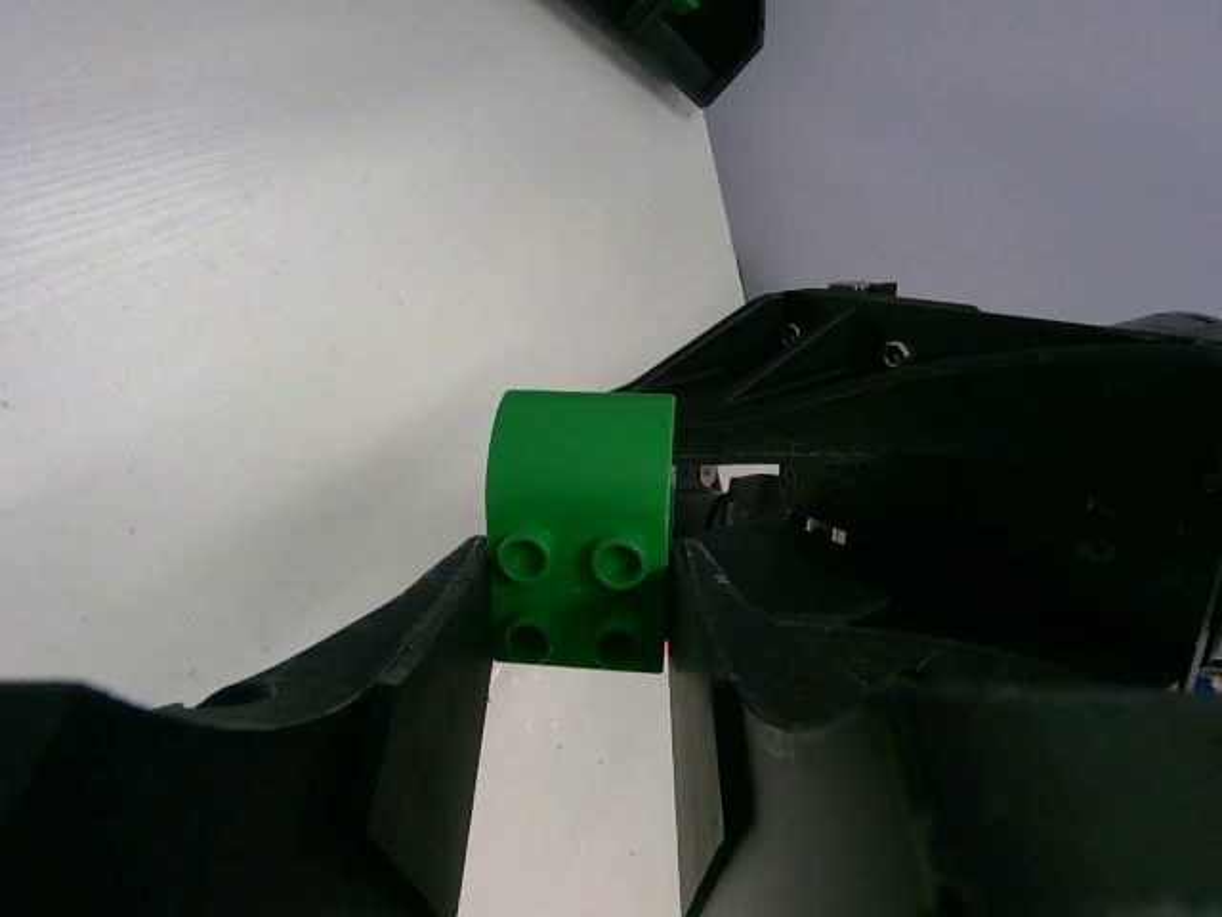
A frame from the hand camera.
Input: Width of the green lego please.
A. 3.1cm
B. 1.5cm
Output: A
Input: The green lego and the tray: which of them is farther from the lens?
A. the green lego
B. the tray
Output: B
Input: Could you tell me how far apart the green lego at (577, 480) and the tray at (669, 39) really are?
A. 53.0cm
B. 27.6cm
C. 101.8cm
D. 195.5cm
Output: A
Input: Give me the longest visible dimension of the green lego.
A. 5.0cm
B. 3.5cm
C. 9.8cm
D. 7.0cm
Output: A
